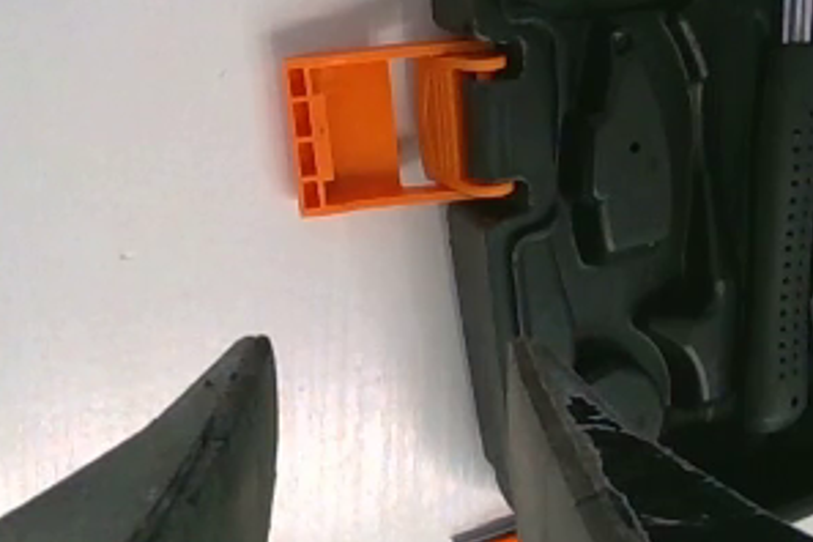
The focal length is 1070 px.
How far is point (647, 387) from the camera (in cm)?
28.2
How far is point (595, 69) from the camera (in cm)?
25.8
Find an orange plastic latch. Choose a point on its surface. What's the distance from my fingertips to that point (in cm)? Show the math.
Where the fingertips would meet: pixel (389, 368), depth ≈ 14.9 cm
Orange plastic latch: pixel (338, 94), depth ≈ 24.2 cm
Ahead = object depth − fingertip depth = 24.2 − 14.9 = 9.3 cm
Right of the fingertips ≈ -1.3 cm
Down from the fingertips ≈ -5.0 cm
Total distance = √(ahead² + right² + down²) = √(9.3² + (-1.3)² + (-5.0)²) = 10.6 cm
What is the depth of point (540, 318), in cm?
25.5
